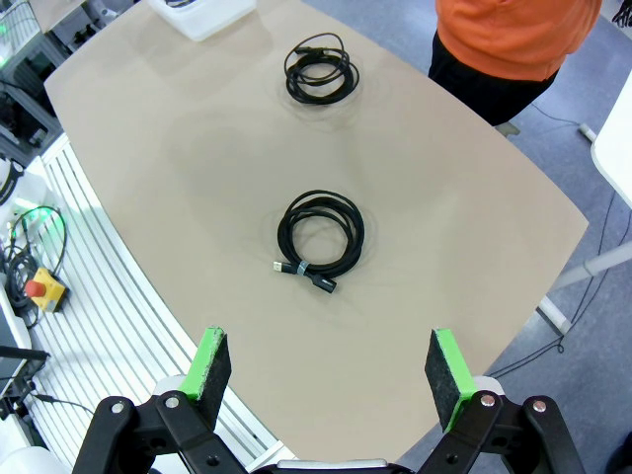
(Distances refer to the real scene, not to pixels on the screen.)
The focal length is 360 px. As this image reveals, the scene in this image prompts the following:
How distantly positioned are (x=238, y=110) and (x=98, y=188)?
309 millimetres

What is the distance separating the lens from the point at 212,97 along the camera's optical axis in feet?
2.062

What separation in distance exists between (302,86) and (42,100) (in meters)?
2.118

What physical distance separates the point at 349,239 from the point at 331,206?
0.180 ft

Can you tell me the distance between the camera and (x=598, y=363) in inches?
46.23

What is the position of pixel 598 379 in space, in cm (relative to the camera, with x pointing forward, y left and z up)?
(115.5, -123.3, -59.3)

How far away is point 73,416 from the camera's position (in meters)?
0.618

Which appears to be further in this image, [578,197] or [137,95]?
[578,197]

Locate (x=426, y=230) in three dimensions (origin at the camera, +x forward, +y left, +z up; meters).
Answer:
(0.521, -0.161, 0.021)

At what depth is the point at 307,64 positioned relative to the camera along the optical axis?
2.053ft

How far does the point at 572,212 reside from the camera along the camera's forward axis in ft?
1.663

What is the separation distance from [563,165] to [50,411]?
7.051ft

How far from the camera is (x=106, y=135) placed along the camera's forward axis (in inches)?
25.01

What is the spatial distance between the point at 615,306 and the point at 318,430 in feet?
5.139

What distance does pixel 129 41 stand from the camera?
72.1 centimetres

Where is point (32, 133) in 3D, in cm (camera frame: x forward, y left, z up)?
(163.0, 173.7, 67.4)

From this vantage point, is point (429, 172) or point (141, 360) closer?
point (429, 172)

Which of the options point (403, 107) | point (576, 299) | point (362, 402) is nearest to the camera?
point (362, 402)

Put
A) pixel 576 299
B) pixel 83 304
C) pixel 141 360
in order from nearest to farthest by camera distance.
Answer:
pixel 141 360 < pixel 83 304 < pixel 576 299

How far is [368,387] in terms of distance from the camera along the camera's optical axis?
1.529ft

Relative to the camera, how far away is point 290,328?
19.61 inches

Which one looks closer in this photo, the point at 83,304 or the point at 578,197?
the point at 83,304

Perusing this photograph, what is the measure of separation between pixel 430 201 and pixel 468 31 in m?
0.357
